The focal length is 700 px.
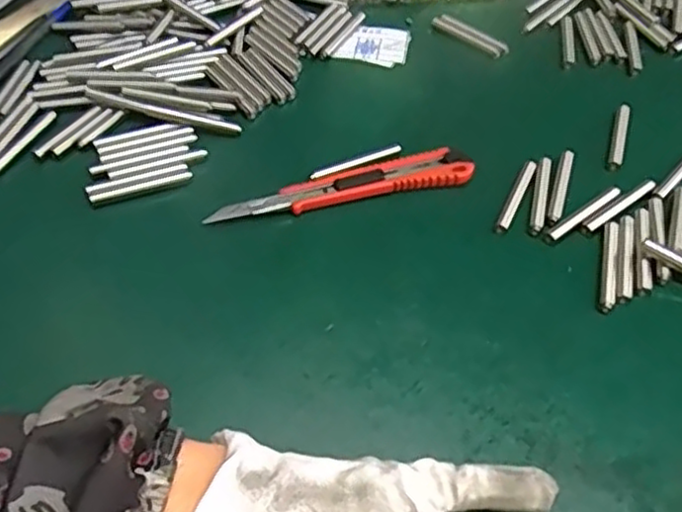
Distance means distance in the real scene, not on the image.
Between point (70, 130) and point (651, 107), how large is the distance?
14.72 inches

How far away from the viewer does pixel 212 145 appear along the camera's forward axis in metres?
0.43

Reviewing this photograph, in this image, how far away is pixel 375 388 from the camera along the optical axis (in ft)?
1.06

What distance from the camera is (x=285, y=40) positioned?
20.03 inches

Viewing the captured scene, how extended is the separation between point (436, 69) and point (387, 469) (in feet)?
1.01

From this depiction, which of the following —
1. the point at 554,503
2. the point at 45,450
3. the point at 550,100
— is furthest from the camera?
the point at 550,100

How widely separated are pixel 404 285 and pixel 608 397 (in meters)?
0.11

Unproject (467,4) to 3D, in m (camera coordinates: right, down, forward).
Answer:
(0.099, -0.198, 0.546)

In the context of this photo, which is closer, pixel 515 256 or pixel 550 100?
pixel 515 256

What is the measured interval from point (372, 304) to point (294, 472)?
117 mm

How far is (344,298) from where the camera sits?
1.171ft

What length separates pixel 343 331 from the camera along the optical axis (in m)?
0.34

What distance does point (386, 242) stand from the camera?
383 millimetres

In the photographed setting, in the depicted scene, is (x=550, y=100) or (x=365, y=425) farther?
(x=550, y=100)

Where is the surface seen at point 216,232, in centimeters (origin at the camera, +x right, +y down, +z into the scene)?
(-6.9, -1.3, 38.9)

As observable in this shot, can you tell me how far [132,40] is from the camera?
492mm

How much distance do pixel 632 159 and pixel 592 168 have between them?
26mm

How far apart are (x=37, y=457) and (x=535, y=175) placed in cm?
30.5

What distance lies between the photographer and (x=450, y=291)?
0.36m

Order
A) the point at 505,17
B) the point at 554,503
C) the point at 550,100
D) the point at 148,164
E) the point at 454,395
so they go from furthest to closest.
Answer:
the point at 505,17 > the point at 550,100 > the point at 148,164 > the point at 454,395 > the point at 554,503

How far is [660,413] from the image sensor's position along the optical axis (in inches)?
12.29

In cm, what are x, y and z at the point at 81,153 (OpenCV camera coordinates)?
(-15.9, -6.3, 42.8)

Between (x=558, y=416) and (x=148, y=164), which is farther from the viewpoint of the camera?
(x=148, y=164)
